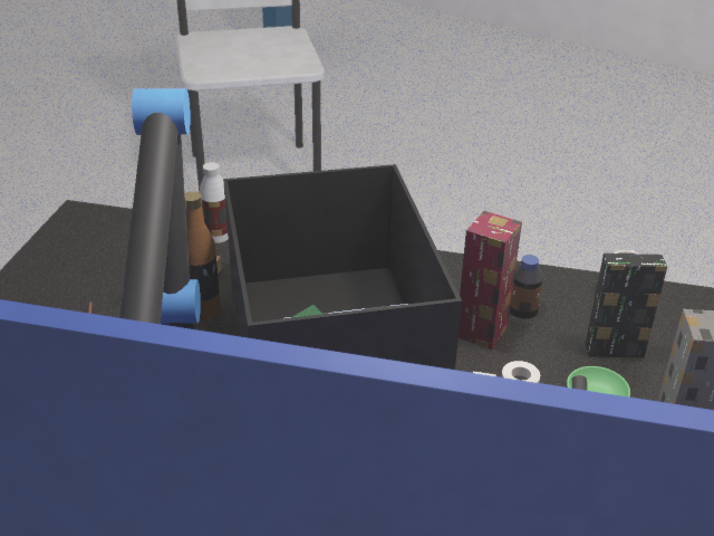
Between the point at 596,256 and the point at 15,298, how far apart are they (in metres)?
1.829

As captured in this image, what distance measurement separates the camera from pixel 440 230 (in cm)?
296.5

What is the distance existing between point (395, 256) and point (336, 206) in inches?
5.60

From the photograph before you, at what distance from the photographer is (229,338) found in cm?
62.5

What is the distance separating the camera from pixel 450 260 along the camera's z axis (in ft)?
5.731

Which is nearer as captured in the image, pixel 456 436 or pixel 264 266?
pixel 456 436

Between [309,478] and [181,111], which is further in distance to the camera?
[181,111]

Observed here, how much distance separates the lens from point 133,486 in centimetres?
71.4

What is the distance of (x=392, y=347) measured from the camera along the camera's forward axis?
4.285 feet

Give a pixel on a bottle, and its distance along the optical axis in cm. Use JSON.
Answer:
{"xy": [213, 202], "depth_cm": 173.3}

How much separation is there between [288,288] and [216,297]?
141 millimetres

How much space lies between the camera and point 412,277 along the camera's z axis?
154.0 centimetres

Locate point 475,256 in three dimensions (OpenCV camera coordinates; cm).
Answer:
(18.9, -1.9, 145.1)

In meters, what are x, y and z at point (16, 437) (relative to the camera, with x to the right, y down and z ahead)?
(-0.263, 0.130, 0.711)

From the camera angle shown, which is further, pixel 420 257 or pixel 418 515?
pixel 420 257

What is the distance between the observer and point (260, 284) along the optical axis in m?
1.673

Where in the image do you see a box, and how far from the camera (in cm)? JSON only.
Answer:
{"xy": [702, 360], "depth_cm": 127.2}

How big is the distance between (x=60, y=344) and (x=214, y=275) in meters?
0.919

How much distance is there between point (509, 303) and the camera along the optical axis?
154.2 cm
